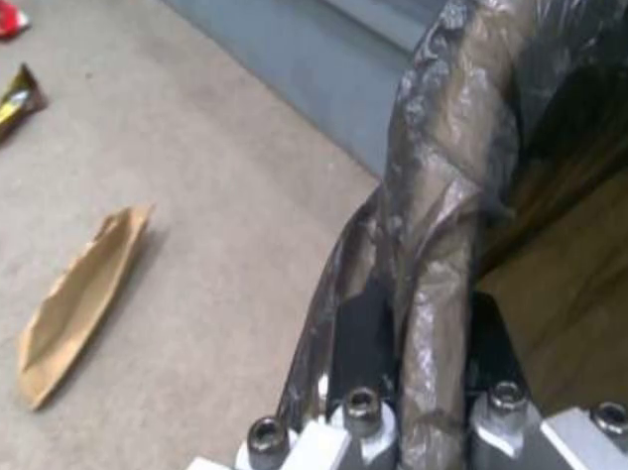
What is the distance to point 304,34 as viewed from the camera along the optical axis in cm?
77.6

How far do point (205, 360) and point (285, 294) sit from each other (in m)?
0.119

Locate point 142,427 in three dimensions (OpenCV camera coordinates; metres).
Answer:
(-0.170, 0.146, 0.507)

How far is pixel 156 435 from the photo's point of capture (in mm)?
502

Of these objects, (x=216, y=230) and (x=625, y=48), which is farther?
(x=216, y=230)

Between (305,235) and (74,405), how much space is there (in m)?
0.317

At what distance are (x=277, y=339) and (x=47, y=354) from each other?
0.240 m

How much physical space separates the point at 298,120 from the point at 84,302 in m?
0.421

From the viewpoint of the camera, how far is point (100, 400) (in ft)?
1.727

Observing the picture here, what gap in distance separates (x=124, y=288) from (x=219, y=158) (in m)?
0.236

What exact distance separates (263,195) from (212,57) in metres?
0.350

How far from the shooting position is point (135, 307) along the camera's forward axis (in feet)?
1.989

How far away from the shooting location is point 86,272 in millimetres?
587

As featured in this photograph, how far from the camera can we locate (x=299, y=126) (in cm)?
85.1

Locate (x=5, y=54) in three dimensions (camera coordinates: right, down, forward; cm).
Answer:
(-57.1, -25.2, 100.0)

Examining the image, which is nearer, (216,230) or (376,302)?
(376,302)

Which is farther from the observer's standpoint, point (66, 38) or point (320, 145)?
point (66, 38)

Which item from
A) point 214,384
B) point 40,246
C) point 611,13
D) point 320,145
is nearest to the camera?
point 611,13

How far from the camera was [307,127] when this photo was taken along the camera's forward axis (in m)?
0.851

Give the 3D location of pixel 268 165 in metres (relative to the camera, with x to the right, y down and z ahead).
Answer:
(-0.067, -0.081, 0.789)

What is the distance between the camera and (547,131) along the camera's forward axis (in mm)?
126

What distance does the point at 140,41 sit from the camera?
1.030 m

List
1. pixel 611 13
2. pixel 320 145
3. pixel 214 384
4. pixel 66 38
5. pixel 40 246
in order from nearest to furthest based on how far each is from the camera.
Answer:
pixel 611 13, pixel 214 384, pixel 40 246, pixel 320 145, pixel 66 38
